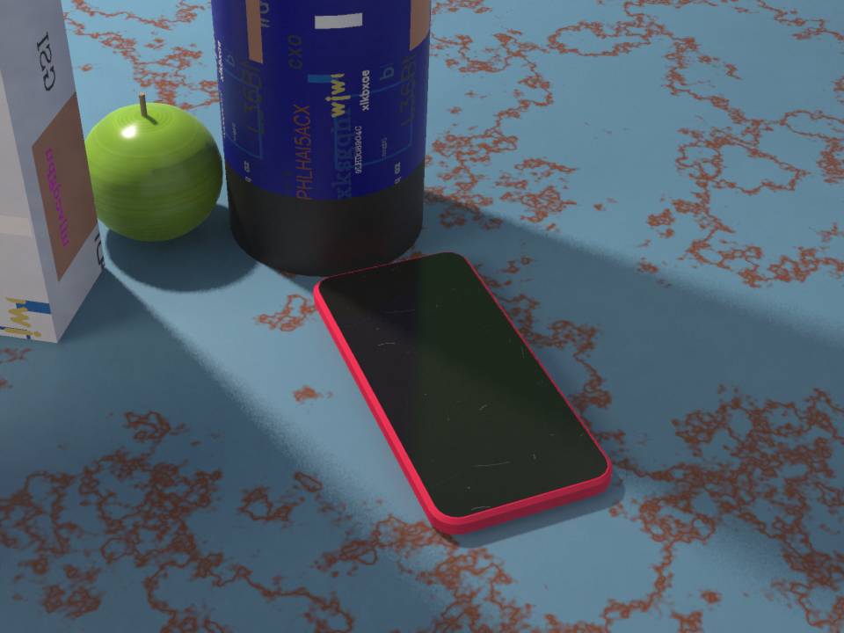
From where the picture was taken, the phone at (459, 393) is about 46.3 cm away.
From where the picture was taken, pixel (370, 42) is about 46.5 cm away.
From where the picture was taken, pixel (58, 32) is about 45.4 cm away.
